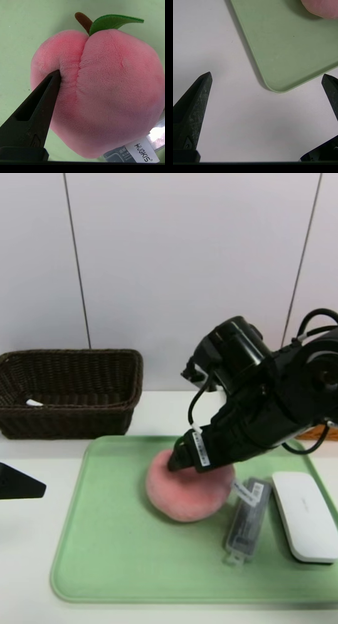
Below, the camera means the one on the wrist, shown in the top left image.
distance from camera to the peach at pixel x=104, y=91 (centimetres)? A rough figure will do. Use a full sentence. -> The estimated depth of the peach at pixel x=104, y=91 from the camera is 11cm.
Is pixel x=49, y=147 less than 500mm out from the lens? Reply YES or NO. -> YES
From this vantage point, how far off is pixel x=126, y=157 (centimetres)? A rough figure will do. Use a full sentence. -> In camera coordinates, pixel x=126, y=157 has a depth of 17cm.
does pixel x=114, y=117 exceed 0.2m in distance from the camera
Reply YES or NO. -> NO
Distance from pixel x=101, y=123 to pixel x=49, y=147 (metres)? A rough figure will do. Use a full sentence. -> The Euclidean distance from pixel x=49, y=147 to pixel x=101, y=123 measures 0.14m.
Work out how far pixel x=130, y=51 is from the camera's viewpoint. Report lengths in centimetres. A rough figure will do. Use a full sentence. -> In this image, the depth of pixel x=130, y=51 is roughly 11cm.
